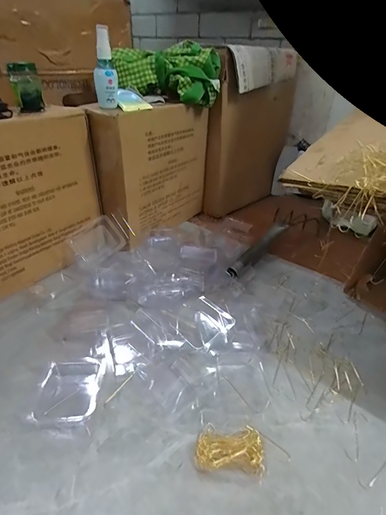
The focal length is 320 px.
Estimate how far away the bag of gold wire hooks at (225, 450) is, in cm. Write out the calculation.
Opposite edges: (194, 450), (264, 450)
Actual span ≈ 7.5 cm
Span in the image = 264 − 194 = 70 px
Distance = focal length × actual span / span in the image = 320 × 7.5 / 70 = 34.3 cm
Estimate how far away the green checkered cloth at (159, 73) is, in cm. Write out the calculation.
Opposite edges: (112, 62), (220, 74)
Actual span ≈ 22.1 cm
Span in the image = √((220 − 112)² + (74 − 62)²) = 109 px
Distance = focal length × actual span / span in the image = 320 × 22.1 / 109 = 64.9 cm
